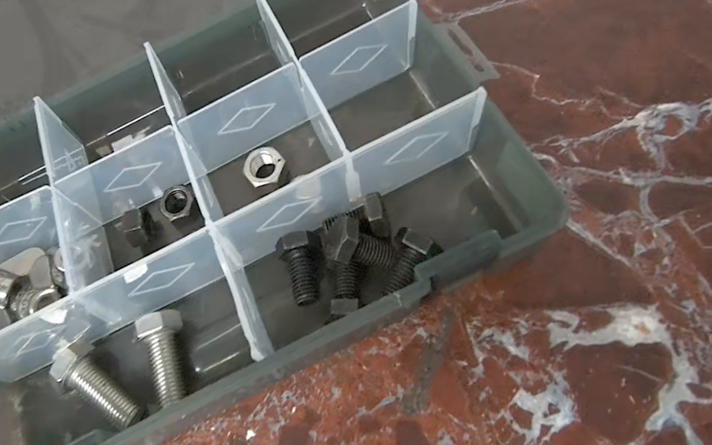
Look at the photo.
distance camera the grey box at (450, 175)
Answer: It's roughly 30.4 centimeters from the lens.
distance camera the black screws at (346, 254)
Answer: It's roughly 26.3 centimeters from the lens.
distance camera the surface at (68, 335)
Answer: It's roughly 25.7 centimeters from the lens.
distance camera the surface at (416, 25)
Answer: It's roughly 29.6 centimeters from the lens.
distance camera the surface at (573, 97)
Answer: It's roughly 31.9 centimeters from the lens.
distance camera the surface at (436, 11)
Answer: It's roughly 35.1 centimeters from the lens.
